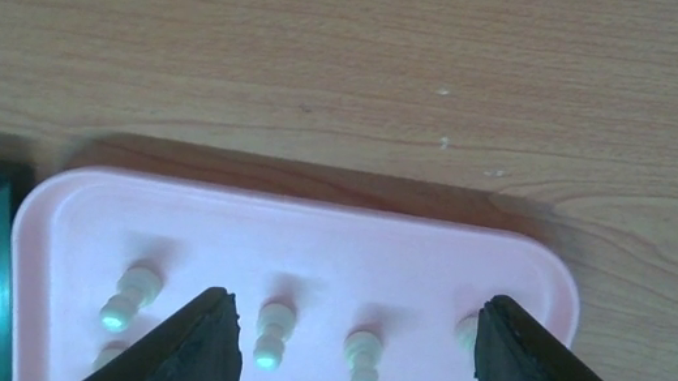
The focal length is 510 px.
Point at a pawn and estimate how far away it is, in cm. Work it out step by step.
Position in the image: (277, 320)
Opposite edges: (260, 368), (282, 304)
Span in the image = √((282 - 260)² + (368 - 304)²) = 68 px
True span ≈ 2.7 cm
Distance from the camera = focal length × true span / span in the image = 510 × 2.7 / 68 = 20.2 cm
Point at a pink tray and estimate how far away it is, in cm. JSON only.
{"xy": [399, 277], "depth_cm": 20.7}
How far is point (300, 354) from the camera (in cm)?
21.7
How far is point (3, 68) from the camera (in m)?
0.189
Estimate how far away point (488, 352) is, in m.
0.088
